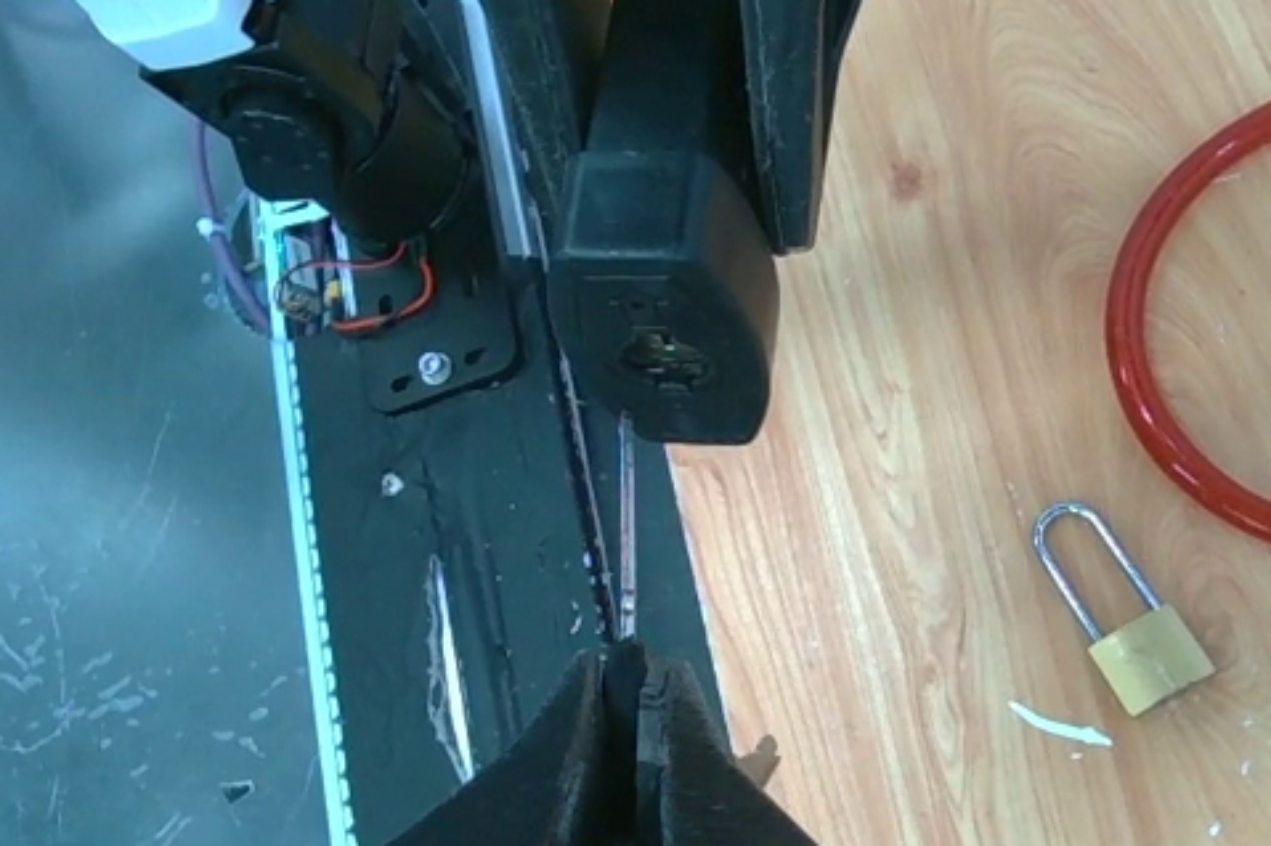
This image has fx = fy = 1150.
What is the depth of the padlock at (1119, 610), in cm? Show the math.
True span ≈ 7.3 cm
Edge pixels: (1050, 507), (1173, 692)
Span in pixels = √((1173 - 1050)² + (692 - 507)²) = 222 px
Distance = focal length × true span / span in pixels = 1150 × 7.3 / 222 = 37.8 cm
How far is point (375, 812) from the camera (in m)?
0.444
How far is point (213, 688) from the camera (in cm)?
48.1
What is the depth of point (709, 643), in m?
0.419
